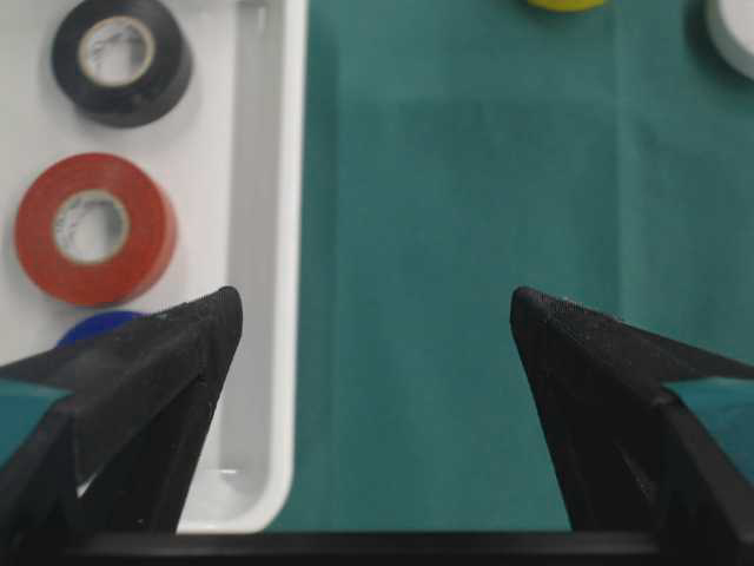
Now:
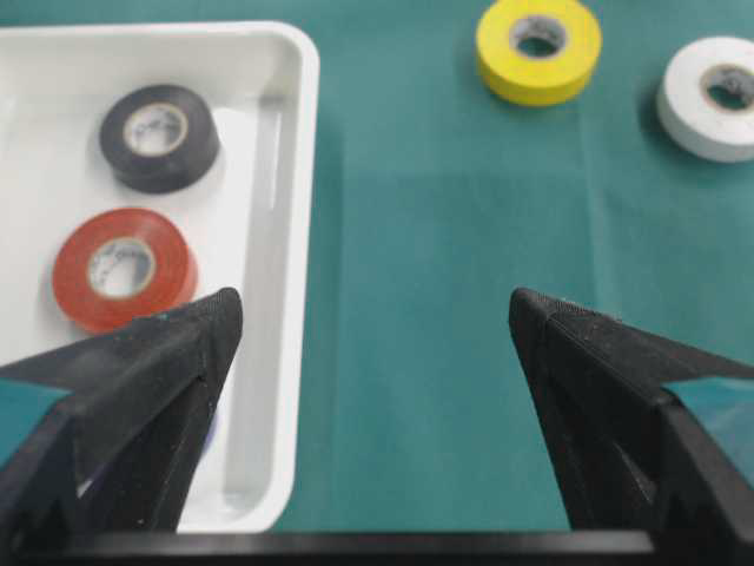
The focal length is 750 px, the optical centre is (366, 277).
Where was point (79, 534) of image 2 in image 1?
on the gripper
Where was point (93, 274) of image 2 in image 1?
[59, 233]
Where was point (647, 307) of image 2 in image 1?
[676, 263]
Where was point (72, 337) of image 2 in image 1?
[45, 299]
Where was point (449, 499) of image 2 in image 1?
[454, 474]
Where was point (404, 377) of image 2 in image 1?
[408, 344]
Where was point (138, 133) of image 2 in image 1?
[96, 52]
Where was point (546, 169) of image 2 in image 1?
[572, 94]
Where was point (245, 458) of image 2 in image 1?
[241, 431]
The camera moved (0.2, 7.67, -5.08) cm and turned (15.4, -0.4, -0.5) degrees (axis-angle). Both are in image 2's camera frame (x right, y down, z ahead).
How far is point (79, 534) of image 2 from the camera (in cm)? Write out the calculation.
Match in image 1: it moves with the camera, so can't triangulate
Depth ≈ 9.6 cm
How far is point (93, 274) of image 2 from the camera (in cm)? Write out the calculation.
Match in image 1: (59, 233)
Lens distortion: small
Corrected for the turn = (59, 233) rotated by (-15.4, 0.4, 0.5) degrees = (58, 434)
Parallax in y = 434 − 274 = 160 px
Pixels from centre = 434 − 277 = 157 px
Depth = (focal length × move down − pixels from centre × move ahead) / parallax = (750 × 7.67 − 157 × (-5.08)) / 160 = (5752.5 − (-797.56)) / 160 = 6550.06 / 160 = 40.9 cm
